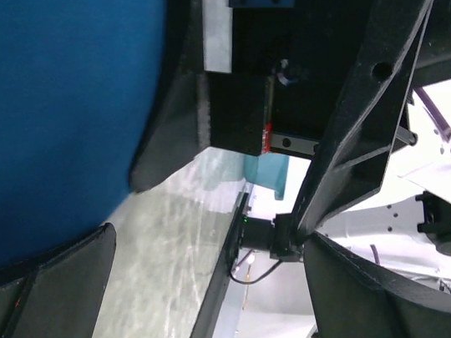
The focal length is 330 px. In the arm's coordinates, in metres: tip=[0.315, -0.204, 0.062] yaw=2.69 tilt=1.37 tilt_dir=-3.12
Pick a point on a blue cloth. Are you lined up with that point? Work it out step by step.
Blue cloth: at (58, 69)
Where the gripper would land if it went straight down: (108, 222)
Offset right in the image ≈ -0.020 m
Offset up in the image ≈ 0.070 m
Image right, in the arm's axes = (cos(yaw), sin(yaw)) = (cos(2.69), sin(2.69)) = (-0.900, 0.436)
Image up, in the arm's axes = (-sin(yaw), cos(yaw)) = (-0.436, -0.900)
Move = offset right · image right + offset up · image up = -0.020 · (-0.900, 0.436) + 0.070 · (-0.436, -0.900) = (-0.013, -0.072) m
Goal = tip + move = (0.315, -0.204) + (-0.013, -0.072) = (0.302, -0.276) m
Distance to move = √((-0.013)² + (-0.072)²) = 0.073 m
Lined up (within 0.02 m)? 0.073 ≥ 0.02, so no
